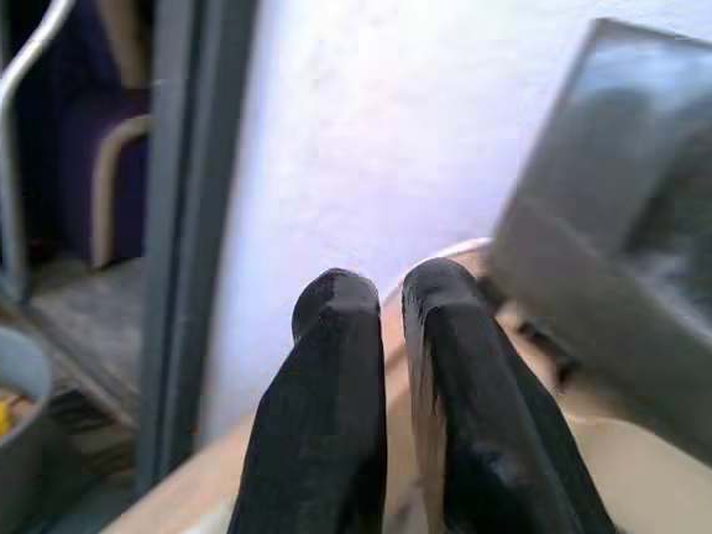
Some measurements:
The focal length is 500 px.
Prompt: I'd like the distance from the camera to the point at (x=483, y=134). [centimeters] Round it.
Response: about 41 cm

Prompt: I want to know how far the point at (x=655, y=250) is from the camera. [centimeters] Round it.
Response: about 21 cm

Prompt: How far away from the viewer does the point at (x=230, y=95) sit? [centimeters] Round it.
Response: about 53 cm

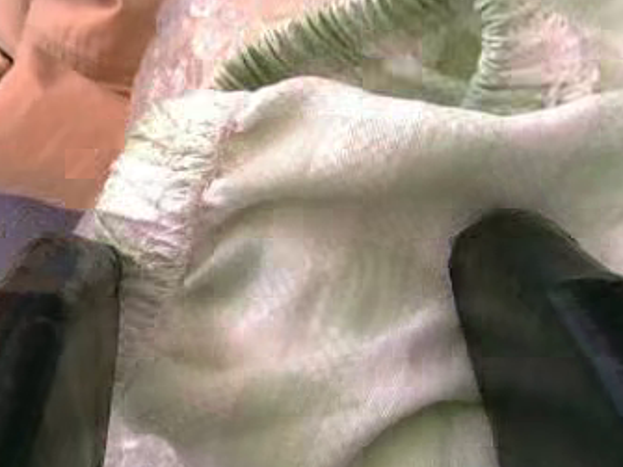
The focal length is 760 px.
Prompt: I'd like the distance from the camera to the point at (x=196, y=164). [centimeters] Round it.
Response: about 10 cm

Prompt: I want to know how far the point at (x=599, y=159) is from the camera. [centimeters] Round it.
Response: about 10 cm

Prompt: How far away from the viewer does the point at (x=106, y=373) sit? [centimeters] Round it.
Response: about 9 cm

